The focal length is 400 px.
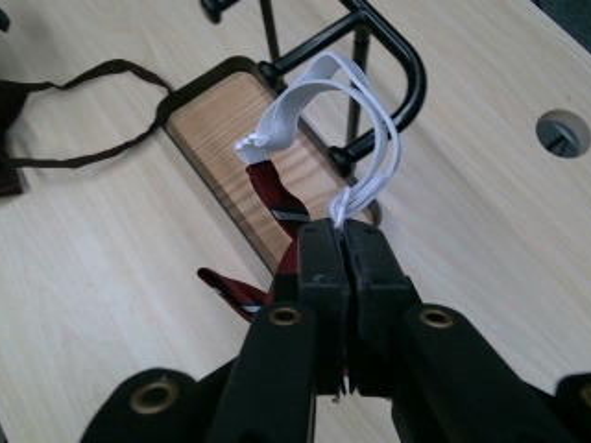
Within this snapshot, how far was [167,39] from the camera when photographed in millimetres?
398

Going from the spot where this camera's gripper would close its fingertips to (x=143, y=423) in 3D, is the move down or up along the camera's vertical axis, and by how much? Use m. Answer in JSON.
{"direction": "down", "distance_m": 0.019}

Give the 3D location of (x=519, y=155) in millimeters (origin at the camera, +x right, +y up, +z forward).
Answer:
(200, 59, 356)

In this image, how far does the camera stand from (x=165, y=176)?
0.356 metres

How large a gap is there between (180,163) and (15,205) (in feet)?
0.485

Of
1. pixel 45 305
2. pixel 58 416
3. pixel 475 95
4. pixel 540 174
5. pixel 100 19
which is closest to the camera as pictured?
pixel 58 416

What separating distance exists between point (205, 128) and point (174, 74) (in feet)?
0.243

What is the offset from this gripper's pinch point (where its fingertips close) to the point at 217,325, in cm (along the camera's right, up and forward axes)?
(-7.1, -7.6, 20.6)

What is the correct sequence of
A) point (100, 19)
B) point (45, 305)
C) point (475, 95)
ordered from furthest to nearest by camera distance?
point (100, 19)
point (475, 95)
point (45, 305)

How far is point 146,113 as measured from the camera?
37.5 cm

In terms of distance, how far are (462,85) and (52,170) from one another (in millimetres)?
386

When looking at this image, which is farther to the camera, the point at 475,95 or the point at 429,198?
the point at 475,95

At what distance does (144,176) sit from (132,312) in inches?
4.68

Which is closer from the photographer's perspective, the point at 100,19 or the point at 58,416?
the point at 58,416

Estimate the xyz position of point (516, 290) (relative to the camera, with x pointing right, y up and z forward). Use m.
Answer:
(0.178, -0.056, 0.321)

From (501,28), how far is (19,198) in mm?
482

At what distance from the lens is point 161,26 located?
40.3 centimetres

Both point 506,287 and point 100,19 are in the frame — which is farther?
point 100,19

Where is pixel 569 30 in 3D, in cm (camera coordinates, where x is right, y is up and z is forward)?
(85.7, 59.8, 124.2)

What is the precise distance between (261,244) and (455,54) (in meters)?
0.264

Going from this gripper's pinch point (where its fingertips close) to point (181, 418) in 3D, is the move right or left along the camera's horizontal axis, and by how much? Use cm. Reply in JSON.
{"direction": "left", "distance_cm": 2.4}

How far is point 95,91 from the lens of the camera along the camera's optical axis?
1.258ft

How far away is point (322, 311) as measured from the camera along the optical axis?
0.251 ft

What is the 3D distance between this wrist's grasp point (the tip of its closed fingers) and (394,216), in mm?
241

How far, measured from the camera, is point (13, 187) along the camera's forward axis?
13.64 inches

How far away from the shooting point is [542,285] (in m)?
0.322

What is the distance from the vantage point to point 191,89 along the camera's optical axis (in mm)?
355
